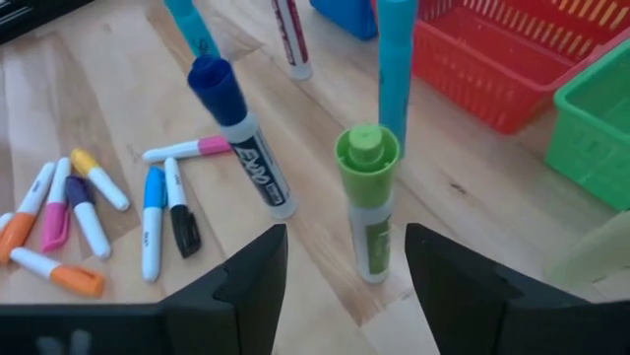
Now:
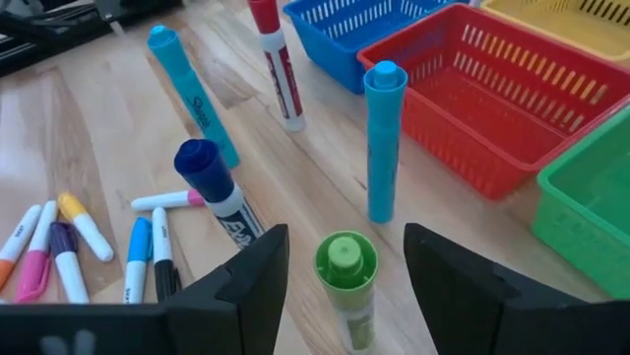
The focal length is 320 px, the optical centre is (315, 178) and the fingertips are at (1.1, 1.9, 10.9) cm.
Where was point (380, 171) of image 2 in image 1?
[392, 99]
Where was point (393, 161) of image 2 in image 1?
[406, 88]
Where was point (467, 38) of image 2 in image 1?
out of view
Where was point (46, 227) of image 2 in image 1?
[62, 181]
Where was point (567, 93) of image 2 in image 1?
[585, 20]
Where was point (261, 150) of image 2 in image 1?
[268, 99]
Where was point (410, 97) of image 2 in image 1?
[421, 29]
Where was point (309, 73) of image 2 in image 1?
[313, 22]
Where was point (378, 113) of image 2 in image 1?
[390, 30]
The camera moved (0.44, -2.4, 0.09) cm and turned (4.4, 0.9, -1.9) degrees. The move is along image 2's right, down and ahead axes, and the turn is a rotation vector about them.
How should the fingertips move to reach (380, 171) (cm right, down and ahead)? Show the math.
In image 1: (392, 99)
Lens distortion: small
Corrected for the turn = (392, 99) rotated by (-4.4, -0.9, 1.9) degrees = (388, 127)
Disparity in y = 127 − 171 = -44 px
Pixels from centre = 127 − 178 = -51 px
Depth = (focal length × move down − pixels from centre × move ahead) ÷ disparity = (320 × (-2.4) − (-51) × 0.09) ÷ (-44) = (-768 − (-4.59)) ÷ (-44) = -763.41 ÷ (-44) = 17.4 cm
Right of the camera = (x − centre x) × depth ÷ focal length = (380 − 315) × 17.4 ÷ 320 = 3.5 cm
Down from the camera = (y − centre y) × depth ÷ focal length = (171 − 178) × 17.4 ÷ 320 = -0.4 cm
From the fingertips = (right, down, depth) − fingertips = (3.5, -0.4, 17.4) − (1.1, 1.9, 10.9) = (2.4, -2.3, 6.5) cm
Between the fingers? no
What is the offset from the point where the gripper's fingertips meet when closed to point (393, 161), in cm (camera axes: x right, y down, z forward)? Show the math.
In image 1: (406, 88)
Lens distortion: small
Corrected for the turn = (406, 88) rotated by (-4.4, -0.9, 1.9) degrees = (401, 117)
Disparity in y = 117 − 161 = -44 px
Pixels from centre = 117 − 178 = -61 px
Depth = (focal length × move down − pixels from centre × move ahead) ÷ disparity = (320 × (-2.4) − (-61) × 0.09) ÷ (-44) = (-768 − (-5.49)) ÷ (-44) = -762.51 ÷ (-44) = 17.3 cm
Right of the camera = (x − centre x) × depth ÷ focal length = (393 − 315) × 17.3 ÷ 320 = 4.2 cm
Down from the camera = (y − centre y) × depth ÷ focal length = (161 − 178) × 17.3 ÷ 320 = -0.9 cm
From the fingertips = (right, down, depth) − fingertips = (4.2, -0.9, 17.3) − (1.1, 1.9, 10.9) = (3.1, -2.8, 6.4) cm
Between the fingers? no
